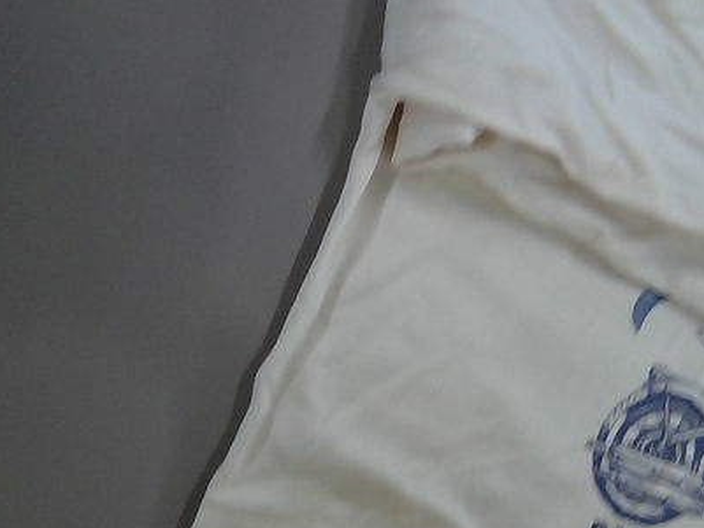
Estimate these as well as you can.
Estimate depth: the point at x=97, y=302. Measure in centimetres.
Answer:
Depth: 27.6 cm.
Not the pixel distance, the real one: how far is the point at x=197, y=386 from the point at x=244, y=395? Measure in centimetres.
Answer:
It comes to 1.6 cm.
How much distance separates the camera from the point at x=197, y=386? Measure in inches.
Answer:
11.0 in from the camera.
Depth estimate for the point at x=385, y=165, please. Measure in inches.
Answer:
Close to 12.0 in.
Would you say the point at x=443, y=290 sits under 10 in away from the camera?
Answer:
No.
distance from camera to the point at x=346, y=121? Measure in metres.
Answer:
I'd estimate 0.304 m.
